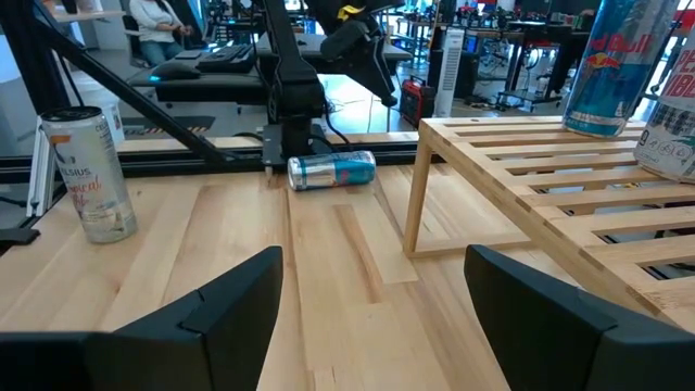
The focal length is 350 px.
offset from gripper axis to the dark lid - left 12.2 in, then up 0.3 in
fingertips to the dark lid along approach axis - 11.2 in
